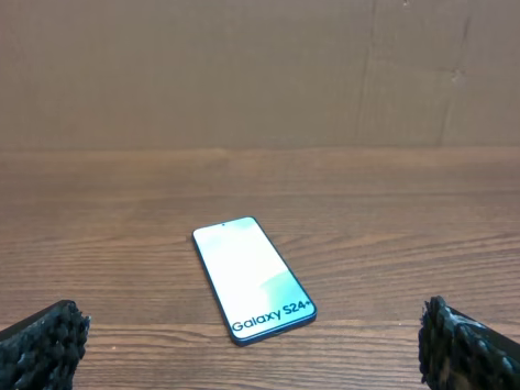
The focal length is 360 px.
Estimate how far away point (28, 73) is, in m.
0.568
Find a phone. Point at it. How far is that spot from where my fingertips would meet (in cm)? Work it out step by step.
Where the fingertips would meet: pixel (253, 320), depth ≈ 9.5 cm
Phone: pixel (267, 304), depth ≈ 30.5 cm
Ahead = object depth - fingertip depth = 30.5 - 9.5 = 21.0 cm
Right of the fingertips ≈ 1.0 cm
Down from the fingertips ≈ 6.1 cm
Distance = √(ahead² + right² + down²) = √(21.0² + 1.0² + 6.1²) = 21.9 cm
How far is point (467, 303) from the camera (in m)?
0.315
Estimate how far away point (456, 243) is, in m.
0.388
